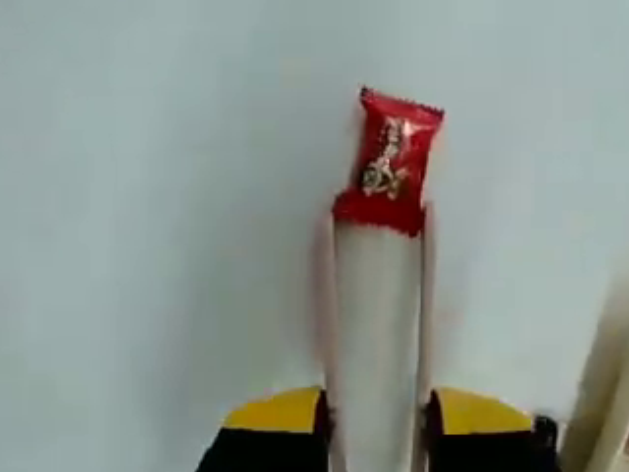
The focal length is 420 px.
Query: distance camera the point at x=264, y=236
Roughly is fine. Tell me briefly.
Result: 14 centimetres from the camera.
Query: Tell me the distance between the camera and the point at x=624, y=89. Roughly is fine. Tell me briefly.
Result: About 13 centimetres from the camera.
Query: Need depth of the point at x=299, y=128 from the camera. Roughly is fine. Tell me briefly.
Result: Close to 14 centimetres.
Query: Where along the depth axis is the point at x=445, y=317, counting from the camera? Roughly is fine. Tell me briefly.
Result: Around 14 centimetres.
Query: So is the point at x=91, y=52 further from the camera than 10 centimetres, would you say?
Result: yes
